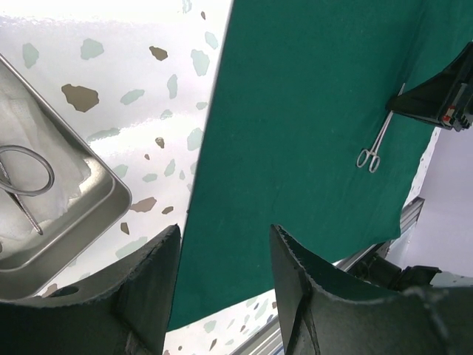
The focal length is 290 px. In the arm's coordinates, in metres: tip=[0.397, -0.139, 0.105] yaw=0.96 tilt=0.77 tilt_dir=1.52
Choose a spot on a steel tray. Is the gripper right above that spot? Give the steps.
Steel tray: pixel (111, 202)
Where the gripper would land: (149, 169)
Offset right in the picture ≈ -0.033 m
Offset up in the picture ≈ -0.012 m
Picture right, in the arm's axes = (cos(yaw), sin(yaw)) = (cos(0.96), sin(0.96)) = (0.574, 0.819)
Picture up, in the arm's axes = (-sin(yaw), cos(yaw)) = (-0.819, 0.574)
Move = offset right * picture right + offset up * picture up = -0.033 * (0.574, 0.819) + (-0.012) * (-0.819, 0.574) = (-0.009, -0.034) m
New position = tip + move = (0.397, -0.139) + (-0.009, -0.034) = (0.388, -0.173) m
Length of the move = sqrt((-0.009)^2 + (-0.034)^2) = 0.035 m
Lined up (within 0.02 m)? 0.035 >= 0.02, so no
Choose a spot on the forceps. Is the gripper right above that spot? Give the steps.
Forceps: pixel (373, 149)
Where the gripper would land: (149, 169)
Offset right in the picture ≈ 0.363 m
Offset up in the picture ≈ -0.068 m (as if seen from straight overhead; perspective puts the point's pixel above the landing spot)
Picture right, in the arm's axes = (cos(yaw), sin(yaw)) = (cos(0.96), sin(0.96)) = (0.574, 0.819)
Picture up, in the arm's axes = (-sin(yaw), cos(yaw)) = (-0.819, 0.574)
Move = offset right * picture right + offset up * picture up = 0.363 * (0.574, 0.819) + (-0.068) * (-0.819, 0.574) = (0.264, 0.258) m
New position = tip + move = (0.397, -0.139) + (0.264, 0.258) = (0.661, 0.119) m
Length of the move = sqrt(0.264^2 + 0.258^2) = 0.369 m
Lined up (within 0.02 m)? 0.369 >= 0.02, so no
